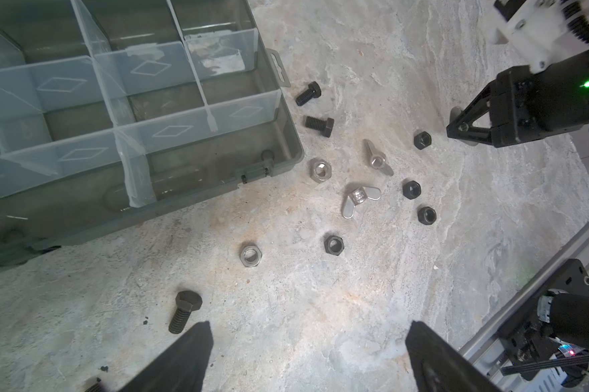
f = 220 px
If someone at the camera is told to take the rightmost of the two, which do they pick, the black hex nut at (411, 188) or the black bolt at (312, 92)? The black hex nut.
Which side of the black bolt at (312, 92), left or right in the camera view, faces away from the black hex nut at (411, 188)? Left.
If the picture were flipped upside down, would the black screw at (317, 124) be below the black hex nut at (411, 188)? Yes.
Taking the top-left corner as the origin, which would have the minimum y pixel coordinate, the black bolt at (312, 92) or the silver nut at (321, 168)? The black bolt.
